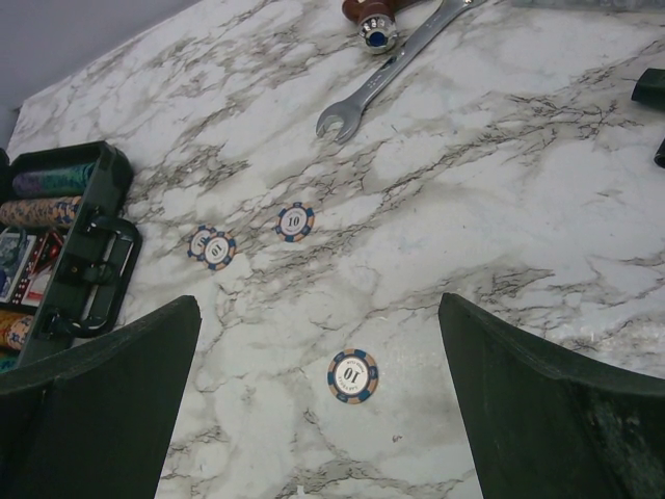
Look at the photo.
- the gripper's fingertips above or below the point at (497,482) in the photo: above
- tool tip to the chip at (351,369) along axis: 2.0 inches
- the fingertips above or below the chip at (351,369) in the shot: above
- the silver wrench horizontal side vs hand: right
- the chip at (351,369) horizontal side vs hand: right
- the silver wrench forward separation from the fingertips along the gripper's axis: 10.9 inches
